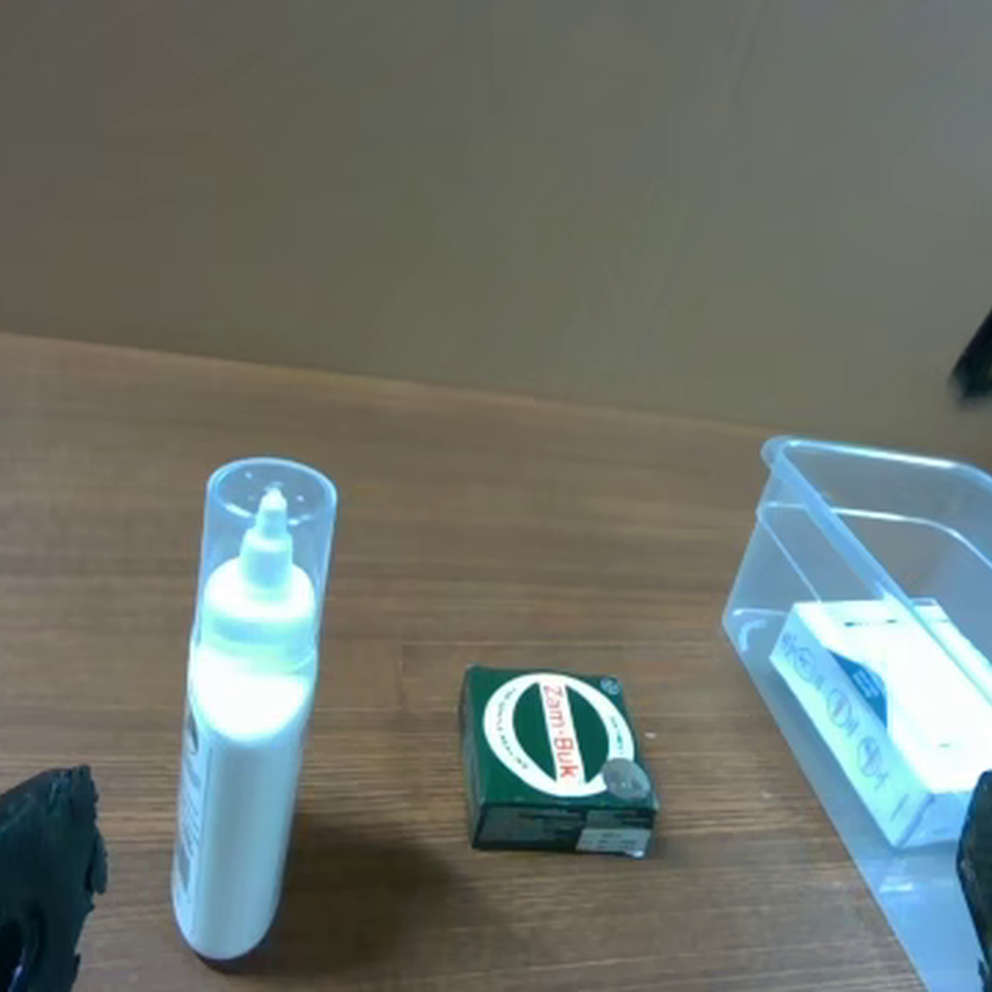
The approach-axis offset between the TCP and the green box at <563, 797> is 15.4 centimetres.
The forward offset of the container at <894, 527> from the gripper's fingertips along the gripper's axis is 32.6 centimetres.
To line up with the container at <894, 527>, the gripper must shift right.
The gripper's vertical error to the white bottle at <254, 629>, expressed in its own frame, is 4.4 centimetres down.
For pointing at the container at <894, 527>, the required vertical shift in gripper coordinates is down.
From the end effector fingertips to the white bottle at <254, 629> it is 12.5 centimetres.
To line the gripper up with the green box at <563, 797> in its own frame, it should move 0.9 centimetres right and 14.9 centimetres down.
